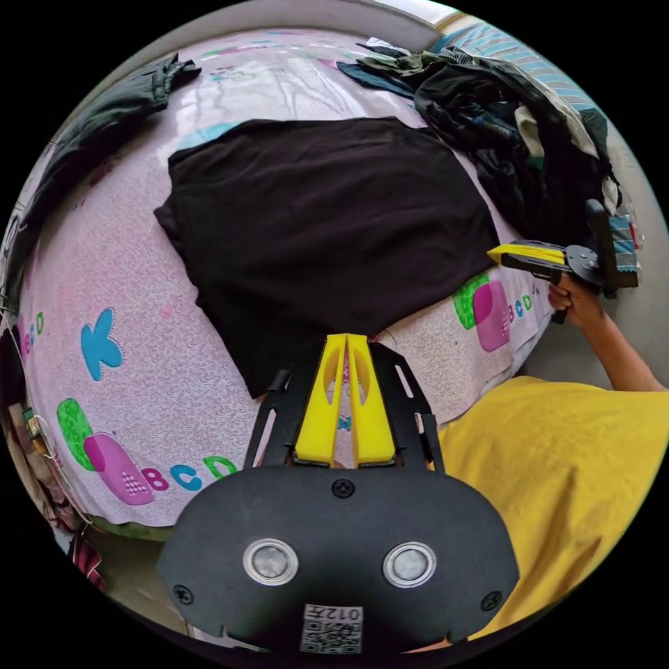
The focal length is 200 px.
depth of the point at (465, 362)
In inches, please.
The estimated depth of the point at (465, 362) from the camera is 12.4 inches.
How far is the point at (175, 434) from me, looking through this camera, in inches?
The z-distance from the camera to the point at (175, 434) is 8.0 inches.
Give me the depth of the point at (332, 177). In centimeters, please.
Seen from the camera, the point at (332, 177) lies at a depth of 22.7 centimeters.
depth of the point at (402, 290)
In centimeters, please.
The estimated depth of the point at (402, 290) from the camera is 27.2 centimeters.
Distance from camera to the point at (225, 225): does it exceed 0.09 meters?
Yes.
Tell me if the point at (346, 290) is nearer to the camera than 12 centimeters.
No.
